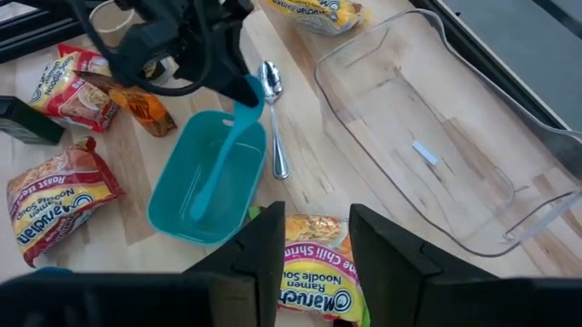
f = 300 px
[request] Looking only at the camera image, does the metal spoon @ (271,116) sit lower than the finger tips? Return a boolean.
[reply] False
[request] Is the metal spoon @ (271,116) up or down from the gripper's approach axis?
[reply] Down
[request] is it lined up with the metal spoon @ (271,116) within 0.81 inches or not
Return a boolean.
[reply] False
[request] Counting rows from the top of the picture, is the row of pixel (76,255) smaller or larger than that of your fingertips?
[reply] Larger
